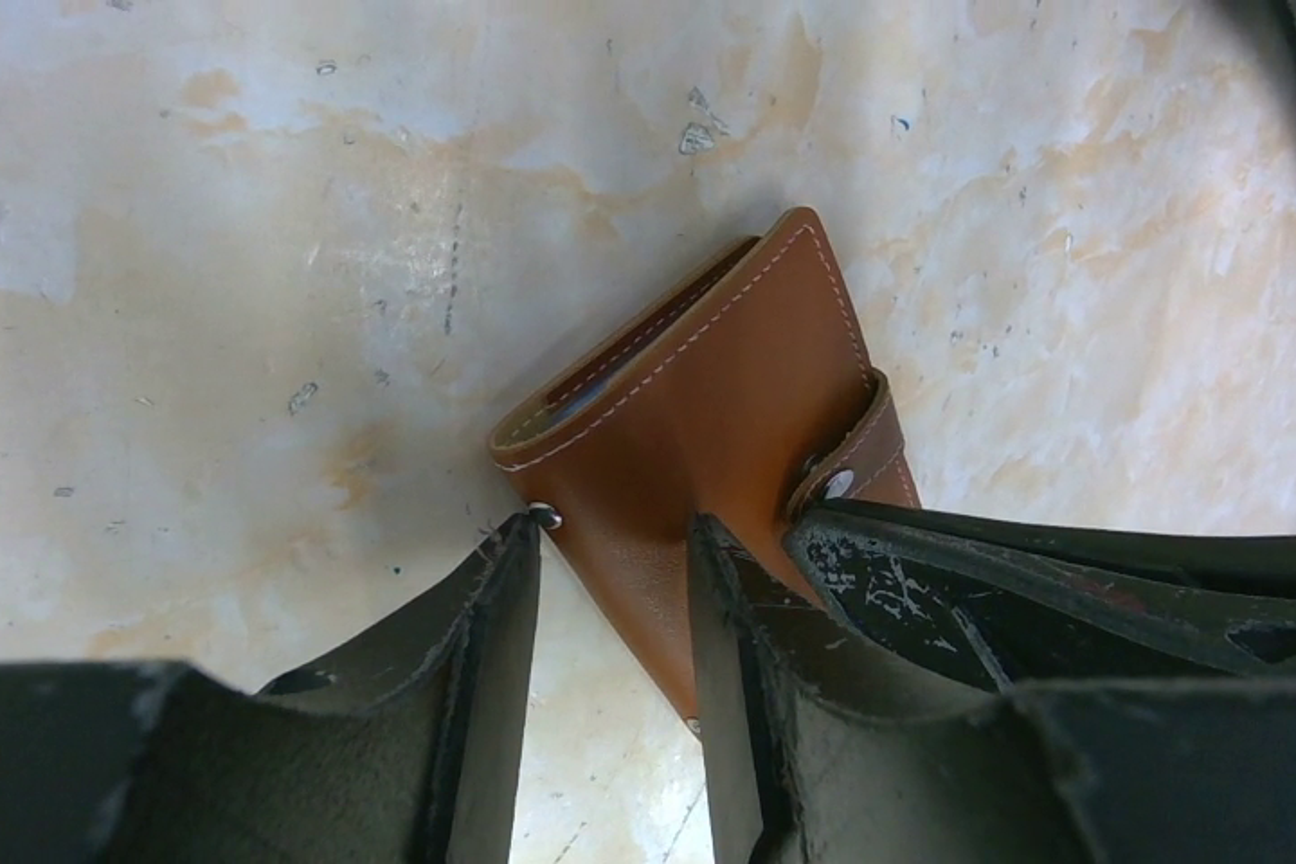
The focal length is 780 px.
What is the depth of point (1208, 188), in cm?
26.0
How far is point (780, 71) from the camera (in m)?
0.154
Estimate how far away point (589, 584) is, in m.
0.155
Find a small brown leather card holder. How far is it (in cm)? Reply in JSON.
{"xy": [726, 418], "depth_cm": 15.3}
